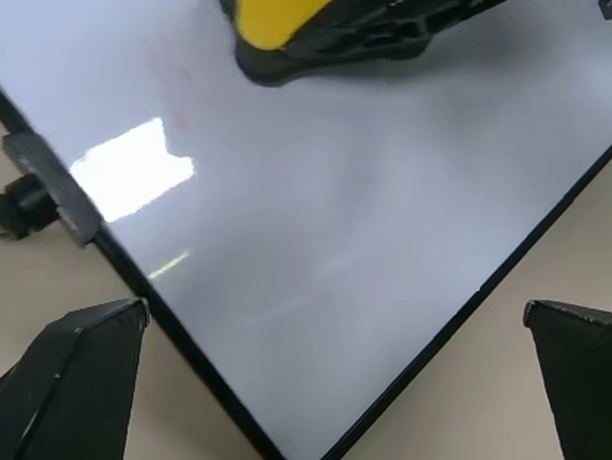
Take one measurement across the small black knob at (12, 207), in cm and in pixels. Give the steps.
Real span ≈ 1.1 cm
Endpoints: (3, 190), (28, 233)
Span in the image = √((28 - 3)² + (233 - 190)²) = 50 px
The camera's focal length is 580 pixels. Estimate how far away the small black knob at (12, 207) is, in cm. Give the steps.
Depth = focal length · real span / span in the image = 580 · 1.1 / 50 = 12.8 cm
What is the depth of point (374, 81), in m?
0.179
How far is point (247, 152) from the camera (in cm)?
16.0
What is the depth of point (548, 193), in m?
0.205
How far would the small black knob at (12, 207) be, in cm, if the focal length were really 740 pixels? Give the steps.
Depth = focal length · real span / span in the image = 740 · 1.1 / 50 = 16.3 cm
